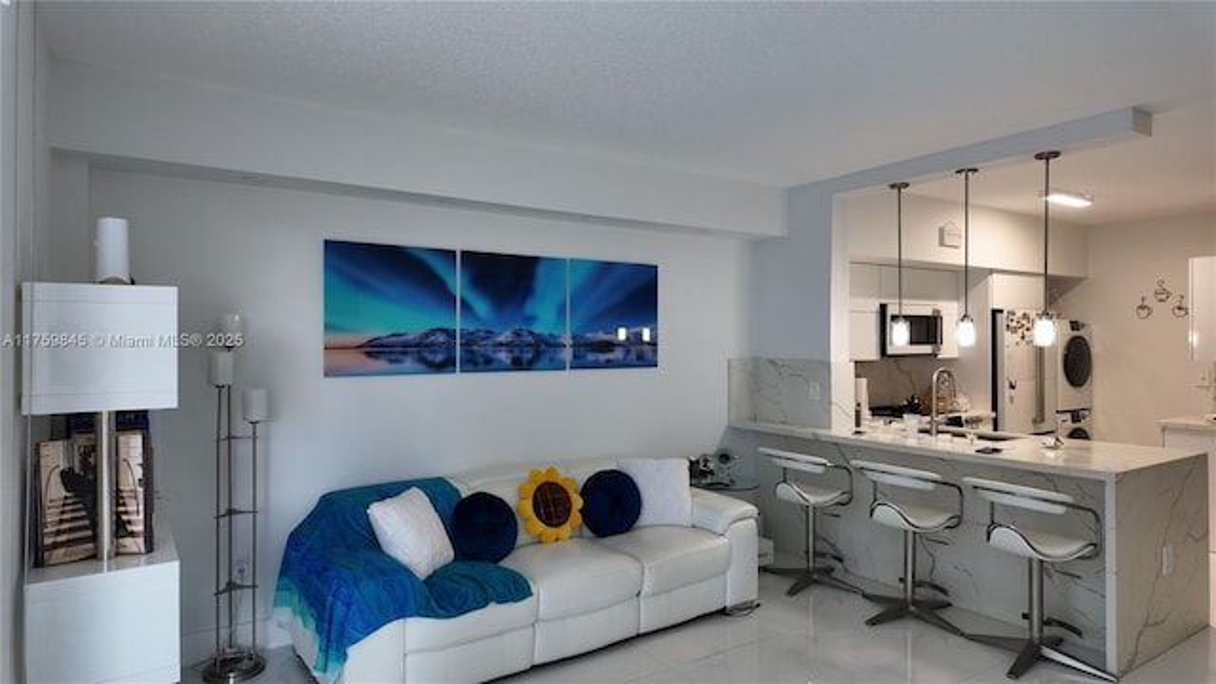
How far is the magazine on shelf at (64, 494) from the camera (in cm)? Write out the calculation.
Endpoints: (64, 439), (64, 564)
Real span ~ 36.4 cm
Span in the image = 564 - 439 = 125 px
Focal length ~ 740 px
Distance from the camera = focal length * real span / span in the image = 740 * 36.4 / 125 = 215.5 cm
